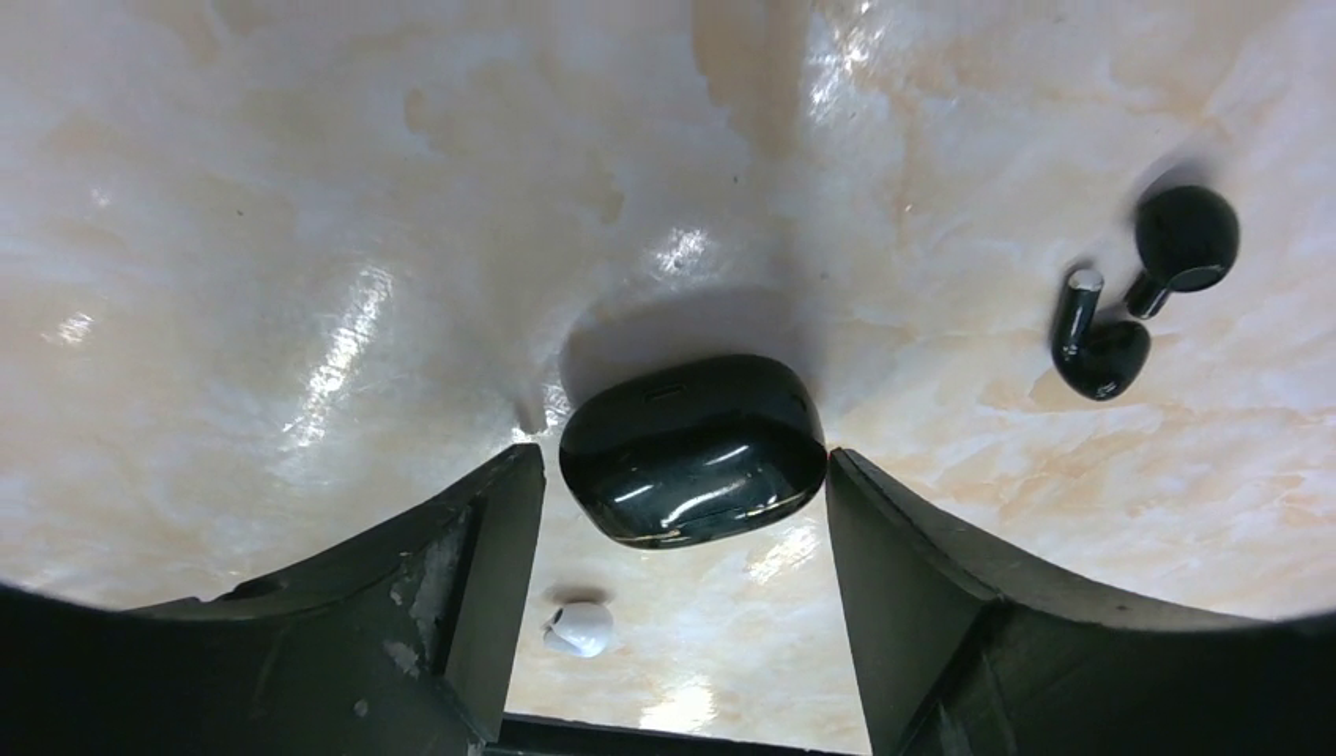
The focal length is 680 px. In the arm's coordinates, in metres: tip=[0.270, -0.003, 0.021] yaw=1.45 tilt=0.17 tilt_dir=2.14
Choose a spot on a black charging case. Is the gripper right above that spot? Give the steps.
Black charging case: at (693, 449)
Spot straight below the gripper: (679, 466)
Offset right in the image ≈ 0.001 m
Offset up in the image ≈ 0.016 m
Image right, in the arm's axes = (cos(yaw), sin(yaw)) = (cos(1.45), sin(1.45)) = (0.121, 0.993)
Image up, in the arm's axes = (-sin(yaw), cos(yaw)) = (-0.993, 0.121)
Move = offset right × image right + offset up × image up = 0.001 × (0.121, 0.993) + 0.016 × (-0.993, 0.121) = (-0.016, 0.003) m
New position = tip + move = (0.270, -0.003) + (-0.016, 0.003) = (0.254, 0.000) m
Distance to move = √((-0.016)² + 0.003²) = 0.016 m
Lined up (within 0.02 m)? 0.016 < 0.02, so yes
